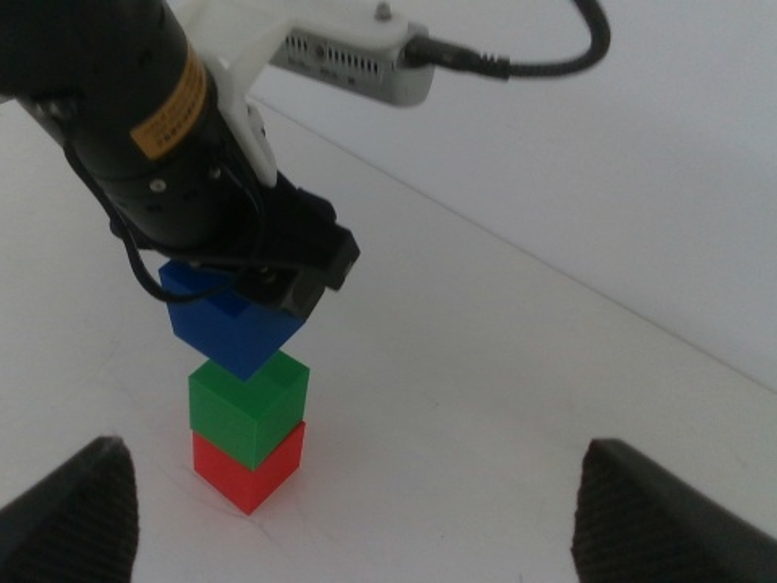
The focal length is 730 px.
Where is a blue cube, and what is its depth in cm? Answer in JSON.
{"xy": [237, 331], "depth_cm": 34.5}
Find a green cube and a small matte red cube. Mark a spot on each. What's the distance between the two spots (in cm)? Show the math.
Green cube: pixel (245, 412), depth ~ 40.6 cm
Small matte red cube: pixel (245, 486), depth ~ 45.9 cm
Gap across the image ~ 5.6 cm
Depth gap = 45.9 - 40.6 = 5.3 cm
Total distance = sqrt(gap across the image**2 + depth gap**2) = sqrt(5.6**2 + 5.3**2) = 7.7 cm
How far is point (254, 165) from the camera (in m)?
0.277
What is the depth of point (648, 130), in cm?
57.5
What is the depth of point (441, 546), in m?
0.477
